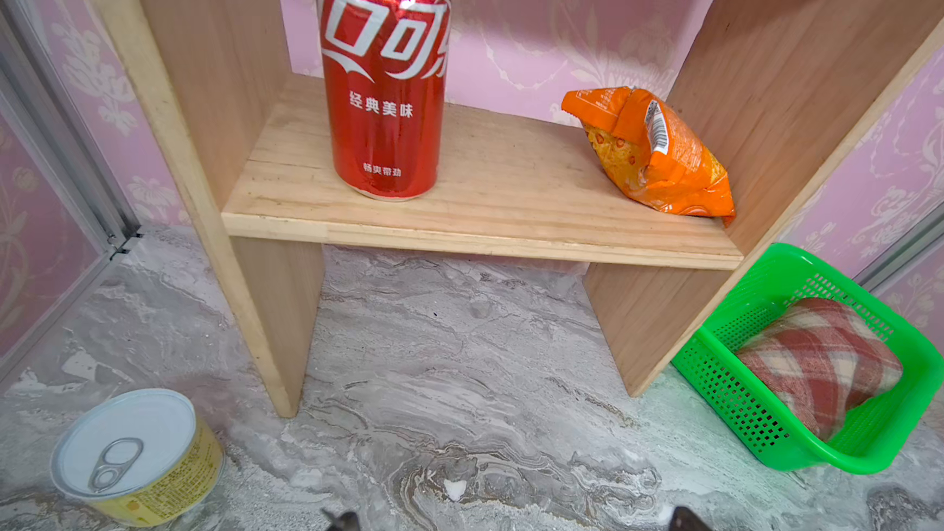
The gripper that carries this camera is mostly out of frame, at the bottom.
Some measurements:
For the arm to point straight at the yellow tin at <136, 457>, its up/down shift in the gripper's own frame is 103 mm down.
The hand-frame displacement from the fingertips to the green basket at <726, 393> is 258 mm to the right, 191 mm down and 300 mm forward.
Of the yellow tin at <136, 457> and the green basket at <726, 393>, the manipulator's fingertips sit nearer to the yellow tin.
